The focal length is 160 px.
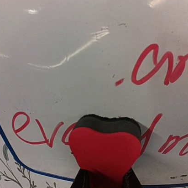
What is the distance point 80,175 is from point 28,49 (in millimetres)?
75

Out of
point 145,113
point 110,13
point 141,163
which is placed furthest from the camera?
point 141,163

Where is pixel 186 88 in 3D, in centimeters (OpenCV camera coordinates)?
(4.9, -0.3, 7.2)

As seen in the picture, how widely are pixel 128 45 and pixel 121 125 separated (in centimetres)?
4.0

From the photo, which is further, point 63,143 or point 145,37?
point 63,143

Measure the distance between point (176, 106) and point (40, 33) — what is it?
0.083 metres

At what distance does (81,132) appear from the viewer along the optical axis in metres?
0.077

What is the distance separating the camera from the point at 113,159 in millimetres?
76

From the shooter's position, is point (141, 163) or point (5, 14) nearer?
point (5, 14)

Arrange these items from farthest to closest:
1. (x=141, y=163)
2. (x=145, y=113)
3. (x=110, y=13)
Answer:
(x=141, y=163), (x=145, y=113), (x=110, y=13)

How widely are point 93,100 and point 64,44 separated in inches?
1.33

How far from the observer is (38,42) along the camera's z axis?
0.074 meters

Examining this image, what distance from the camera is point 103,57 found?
73 millimetres

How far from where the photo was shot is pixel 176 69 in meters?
0.069

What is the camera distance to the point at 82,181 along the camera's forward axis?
0.073 metres

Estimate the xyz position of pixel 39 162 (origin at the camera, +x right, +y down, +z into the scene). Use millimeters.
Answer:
(-52, 65, 132)

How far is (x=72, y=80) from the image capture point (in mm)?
82

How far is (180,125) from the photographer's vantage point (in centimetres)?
8.5

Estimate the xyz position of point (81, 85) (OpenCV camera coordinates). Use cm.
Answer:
(-0.7, -0.4, 8.3)

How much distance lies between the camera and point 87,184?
0.074m

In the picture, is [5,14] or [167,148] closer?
[5,14]

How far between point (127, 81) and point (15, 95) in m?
0.072

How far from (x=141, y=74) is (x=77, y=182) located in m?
0.065
